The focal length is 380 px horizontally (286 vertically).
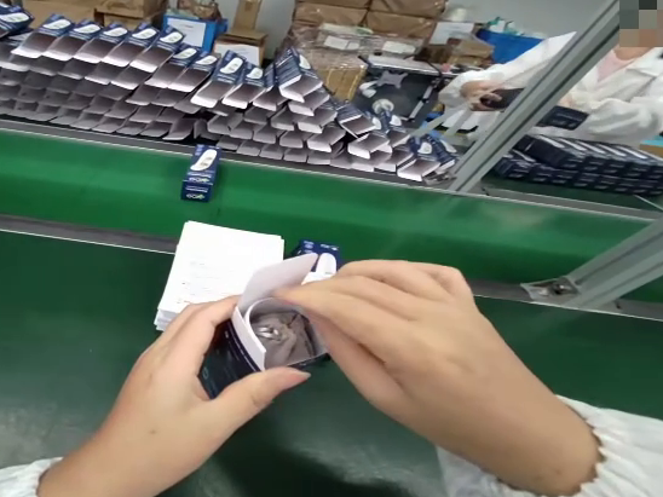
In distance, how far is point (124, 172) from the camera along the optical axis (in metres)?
0.570

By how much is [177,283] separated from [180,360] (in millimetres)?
145

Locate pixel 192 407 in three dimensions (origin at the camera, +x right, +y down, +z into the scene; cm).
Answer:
(-6.8, 10.4, 18.6)

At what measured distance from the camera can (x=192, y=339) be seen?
197 mm

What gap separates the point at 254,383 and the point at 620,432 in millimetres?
150

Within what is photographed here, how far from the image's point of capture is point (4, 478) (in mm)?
169

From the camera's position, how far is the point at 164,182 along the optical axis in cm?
58.1

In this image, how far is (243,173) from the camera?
673 mm

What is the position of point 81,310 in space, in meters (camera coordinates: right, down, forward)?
(-0.244, 0.087, 0.335)

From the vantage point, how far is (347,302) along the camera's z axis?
19.8cm

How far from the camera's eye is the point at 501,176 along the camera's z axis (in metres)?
1.075

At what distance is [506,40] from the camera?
358.1 cm

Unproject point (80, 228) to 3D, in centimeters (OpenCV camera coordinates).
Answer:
(-31.2, -2.9, 41.6)

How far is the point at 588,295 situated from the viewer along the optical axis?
62.7cm
